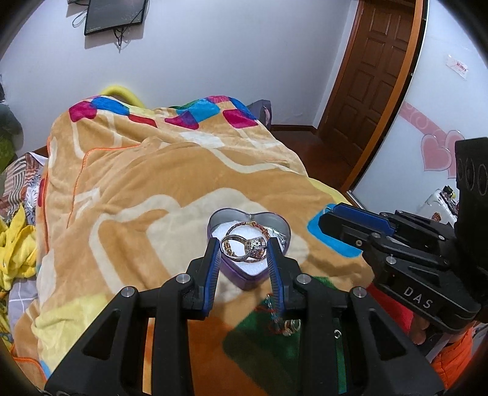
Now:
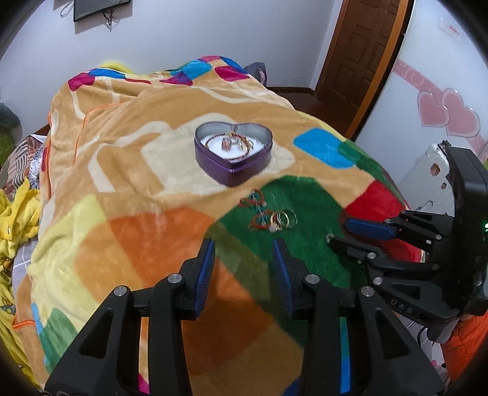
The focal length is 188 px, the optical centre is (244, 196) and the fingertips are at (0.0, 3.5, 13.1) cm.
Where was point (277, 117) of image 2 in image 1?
[290, 192]
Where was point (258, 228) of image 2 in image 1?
[272, 333]
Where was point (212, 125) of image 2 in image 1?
[226, 212]
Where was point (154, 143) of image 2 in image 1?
[161, 223]
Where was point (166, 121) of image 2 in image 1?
[174, 196]
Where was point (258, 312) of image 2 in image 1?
out of view
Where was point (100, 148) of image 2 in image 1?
[101, 220]
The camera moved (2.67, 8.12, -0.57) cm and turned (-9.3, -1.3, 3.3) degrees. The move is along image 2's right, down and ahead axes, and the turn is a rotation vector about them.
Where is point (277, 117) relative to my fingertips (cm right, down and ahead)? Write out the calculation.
Match in image 1: (290, 192)
Lens distortion: too large to triangulate
Depth by eye ~ 31.9 cm
Right of the camera ~ 5.9 cm
Down from the camera ~ -14.4 cm
Offset = (right, down, depth) - fingertips = (5.9, -14.4, 31.9) - (0.0, 3.5, 13.1) = (5.9, -17.9, 18.8) cm
Is that point where the fingertips would close? no
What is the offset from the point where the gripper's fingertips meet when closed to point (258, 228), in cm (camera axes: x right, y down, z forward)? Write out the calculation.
Match in image 1: (272, 333)
Lens distortion: too large to triangulate
Depth by eye ~ 17.8 cm
Right of the camera = (x - centre x) * depth / focal length = (258 - 244) * 17.8 / 188 = 1.3 cm
Down from the camera = (y - centre y) * depth / focal length = (228 - 196) * 17.8 / 188 = 3.0 cm
Offset = (right, down, depth) - fingertips = (1.3, 3.0, 17.8) - (0.0, 3.5, 13.1) = (1.3, -0.5, 4.7) cm
Is that point where the fingertips would close? no
